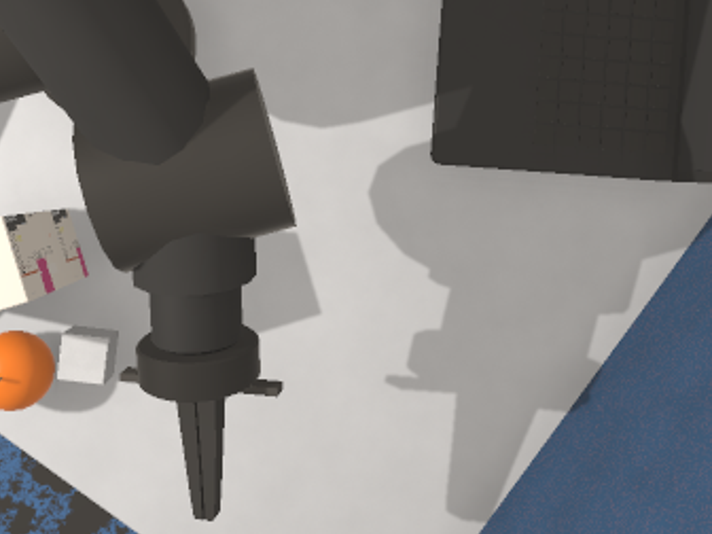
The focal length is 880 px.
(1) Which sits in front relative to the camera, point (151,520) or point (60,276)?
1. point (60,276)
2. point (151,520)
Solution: 1
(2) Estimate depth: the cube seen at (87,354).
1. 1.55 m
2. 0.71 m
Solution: 2
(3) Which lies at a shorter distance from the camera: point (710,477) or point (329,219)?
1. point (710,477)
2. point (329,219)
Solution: 1
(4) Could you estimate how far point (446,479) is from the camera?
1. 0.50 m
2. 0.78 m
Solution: 2
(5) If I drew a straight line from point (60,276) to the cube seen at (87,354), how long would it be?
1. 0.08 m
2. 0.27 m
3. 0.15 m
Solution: 1
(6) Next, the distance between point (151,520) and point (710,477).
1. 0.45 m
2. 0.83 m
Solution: 1
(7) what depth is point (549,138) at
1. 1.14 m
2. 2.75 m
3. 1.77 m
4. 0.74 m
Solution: 4
